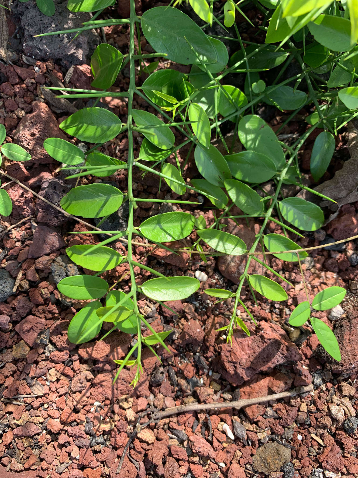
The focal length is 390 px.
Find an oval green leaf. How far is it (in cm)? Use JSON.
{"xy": [92, 125], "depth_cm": 25.9}
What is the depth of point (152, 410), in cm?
31.5
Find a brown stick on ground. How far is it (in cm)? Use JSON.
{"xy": [208, 406], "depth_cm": 31.8}
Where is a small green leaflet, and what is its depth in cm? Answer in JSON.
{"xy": [175, 36], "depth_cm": 24.8}
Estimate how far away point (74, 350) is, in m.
0.31
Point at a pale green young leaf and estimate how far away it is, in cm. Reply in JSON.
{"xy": [92, 200], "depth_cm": 25.3}
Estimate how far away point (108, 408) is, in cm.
31.0
